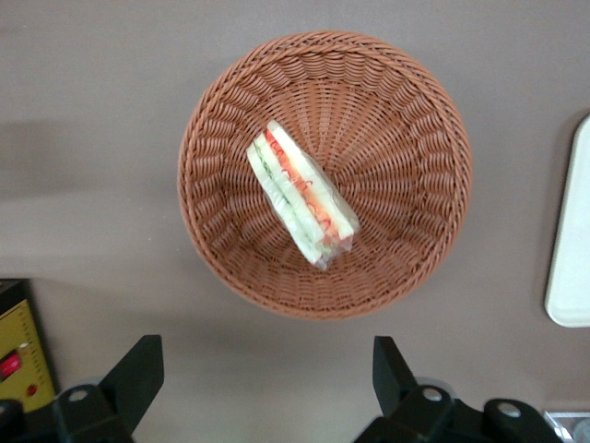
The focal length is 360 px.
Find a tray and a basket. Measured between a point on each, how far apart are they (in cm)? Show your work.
Tray: pixel (571, 232), depth ≈ 41.7 cm
Basket: pixel (405, 111), depth ≈ 36.0 cm
Difference in the image plane ≈ 24.5 cm
Depth difference = 41.7 - 36.0 = 5.7 cm
Total distance = √(difference in the image plane² + depth difference²) = √(24.5² + 5.7²) = 25.2 cm
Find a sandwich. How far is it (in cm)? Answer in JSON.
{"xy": [300, 198], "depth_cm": 31.5}
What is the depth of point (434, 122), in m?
0.338
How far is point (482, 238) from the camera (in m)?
0.425
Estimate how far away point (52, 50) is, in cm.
37.5
